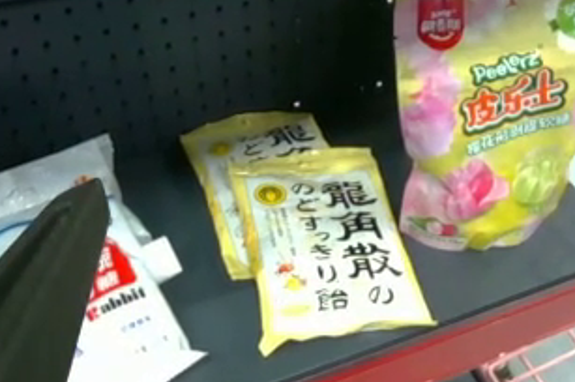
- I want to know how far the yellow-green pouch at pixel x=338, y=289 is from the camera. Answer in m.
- 0.462 metres.
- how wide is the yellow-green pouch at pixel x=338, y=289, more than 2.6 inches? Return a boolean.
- True
